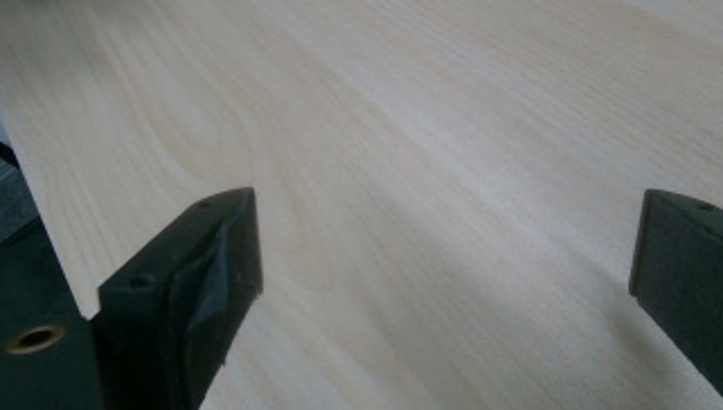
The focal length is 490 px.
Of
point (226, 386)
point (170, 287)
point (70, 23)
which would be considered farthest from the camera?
point (70, 23)

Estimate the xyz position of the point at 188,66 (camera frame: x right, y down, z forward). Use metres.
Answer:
(-0.068, -0.055, 0.196)

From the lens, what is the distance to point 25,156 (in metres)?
0.20

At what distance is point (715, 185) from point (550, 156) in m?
0.04

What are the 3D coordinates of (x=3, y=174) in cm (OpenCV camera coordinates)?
(-82.2, -7.2, 118.7)

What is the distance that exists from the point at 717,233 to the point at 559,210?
5.5cm

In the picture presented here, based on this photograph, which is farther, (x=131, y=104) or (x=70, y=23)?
(x=70, y=23)

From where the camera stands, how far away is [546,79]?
0.471 feet

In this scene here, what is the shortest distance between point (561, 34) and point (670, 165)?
0.179ft

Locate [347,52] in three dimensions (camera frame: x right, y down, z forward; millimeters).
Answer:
(-5, -54, 173)

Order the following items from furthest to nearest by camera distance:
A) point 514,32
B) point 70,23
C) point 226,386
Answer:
point 70,23, point 514,32, point 226,386

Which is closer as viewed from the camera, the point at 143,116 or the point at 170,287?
the point at 170,287

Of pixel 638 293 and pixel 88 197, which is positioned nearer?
pixel 638 293

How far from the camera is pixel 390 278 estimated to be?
13.2cm

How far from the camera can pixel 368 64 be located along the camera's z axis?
6.61 inches

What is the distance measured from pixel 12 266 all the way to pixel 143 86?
0.19m

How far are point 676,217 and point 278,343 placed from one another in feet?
0.33

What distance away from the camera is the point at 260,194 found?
0.517 feet

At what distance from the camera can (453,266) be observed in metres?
0.13

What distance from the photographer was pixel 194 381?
73 millimetres

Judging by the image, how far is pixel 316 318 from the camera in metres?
0.13

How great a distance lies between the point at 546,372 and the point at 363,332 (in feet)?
0.15

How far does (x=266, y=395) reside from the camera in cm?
12.9
